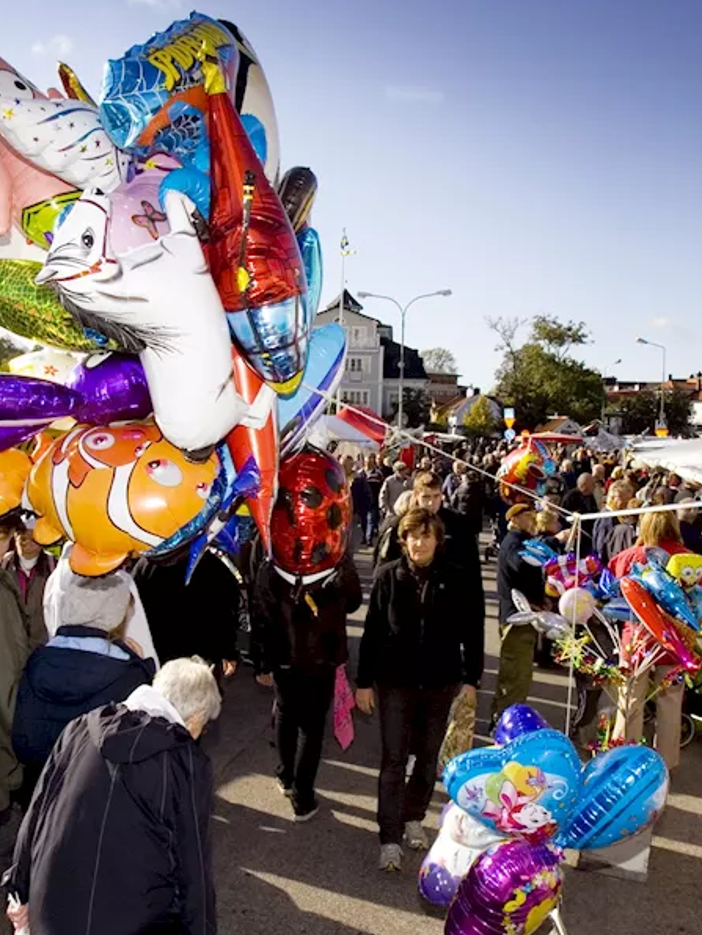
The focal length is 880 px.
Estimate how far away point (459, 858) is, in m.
2.83
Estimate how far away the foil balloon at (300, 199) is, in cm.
330.5
